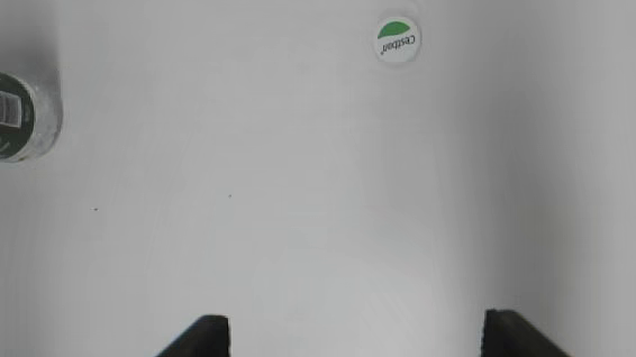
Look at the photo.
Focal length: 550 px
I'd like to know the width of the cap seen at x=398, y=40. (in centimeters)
2.9
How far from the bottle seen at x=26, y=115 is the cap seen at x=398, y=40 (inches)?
9.6
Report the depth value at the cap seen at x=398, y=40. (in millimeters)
352
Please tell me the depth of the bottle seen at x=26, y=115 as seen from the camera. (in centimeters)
35.7
